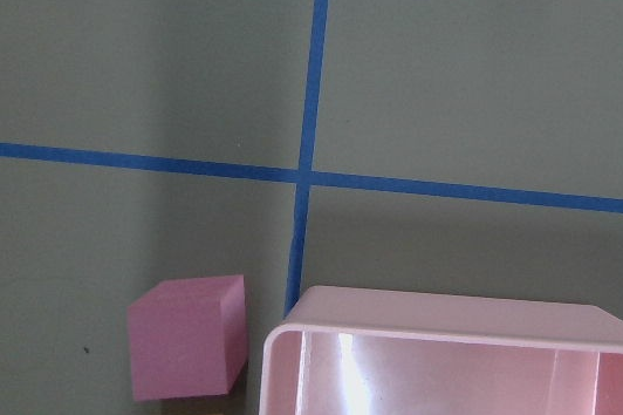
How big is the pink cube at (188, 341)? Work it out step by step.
Real span: about 8.1 cm
Edges: (184, 279), (192, 396)
Span in the image = sqrt((192 - 184)^2 + (396 - 279)^2) = 117 px
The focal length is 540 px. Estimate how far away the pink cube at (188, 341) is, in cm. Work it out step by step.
Distance from the camera = focal length * real span / span in the image = 540 * 8.1 / 117 = 37.4 cm
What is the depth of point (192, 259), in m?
0.401
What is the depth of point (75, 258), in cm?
39.9
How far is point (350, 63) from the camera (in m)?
0.398
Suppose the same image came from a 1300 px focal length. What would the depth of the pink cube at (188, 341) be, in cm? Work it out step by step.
Distance from the camera = focal length * real span / span in the image = 1300 * 8.1 / 117 = 90.0 cm
